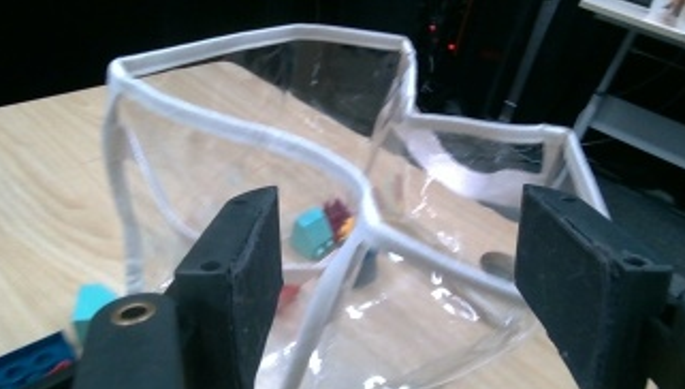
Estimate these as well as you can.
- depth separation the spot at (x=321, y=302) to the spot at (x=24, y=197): 255 mm
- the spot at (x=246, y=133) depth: 222 mm
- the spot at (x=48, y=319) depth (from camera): 350 mm
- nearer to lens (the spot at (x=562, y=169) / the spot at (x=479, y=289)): The spot at (x=479, y=289)
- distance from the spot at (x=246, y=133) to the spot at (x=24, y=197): 337 mm
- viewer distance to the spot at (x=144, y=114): 240 mm
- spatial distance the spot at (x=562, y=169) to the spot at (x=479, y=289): 136 mm
